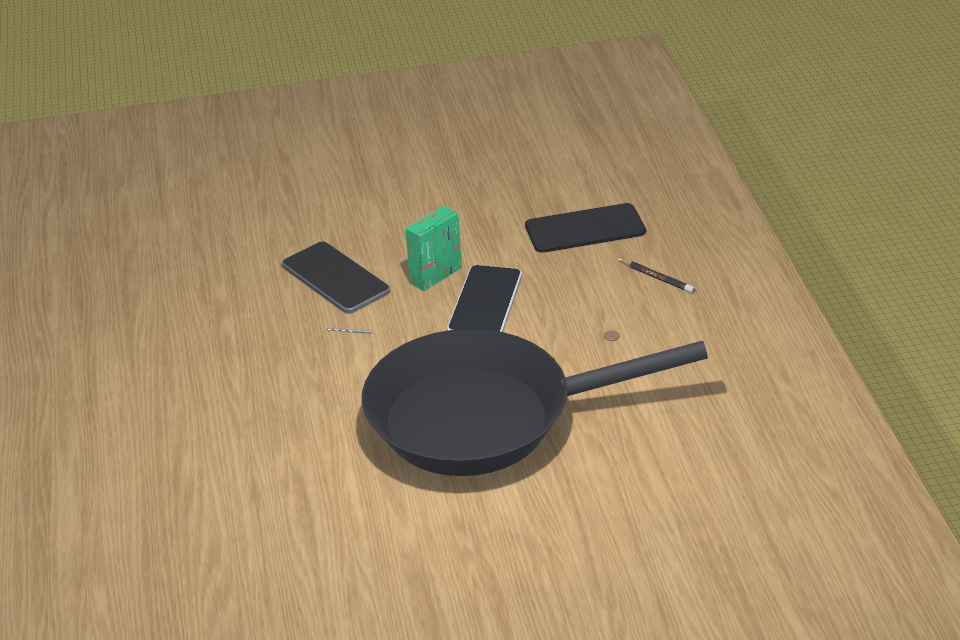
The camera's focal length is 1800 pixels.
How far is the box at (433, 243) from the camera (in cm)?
242.6
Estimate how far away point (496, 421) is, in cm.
210.5
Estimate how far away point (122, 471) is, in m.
2.071
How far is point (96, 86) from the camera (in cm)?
426.1
